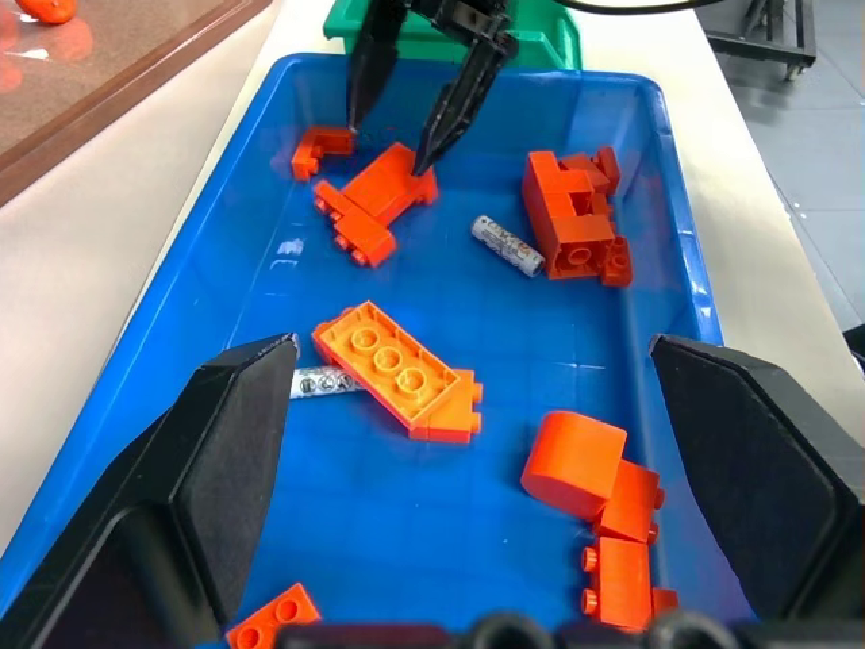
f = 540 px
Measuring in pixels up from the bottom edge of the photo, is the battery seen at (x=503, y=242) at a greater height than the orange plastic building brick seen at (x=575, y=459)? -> yes
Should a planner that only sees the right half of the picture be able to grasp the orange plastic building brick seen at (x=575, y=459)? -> yes
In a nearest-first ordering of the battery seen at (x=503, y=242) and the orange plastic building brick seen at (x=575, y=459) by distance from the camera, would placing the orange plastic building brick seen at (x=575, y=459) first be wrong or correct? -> correct
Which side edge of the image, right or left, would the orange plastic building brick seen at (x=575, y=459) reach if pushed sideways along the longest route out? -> left
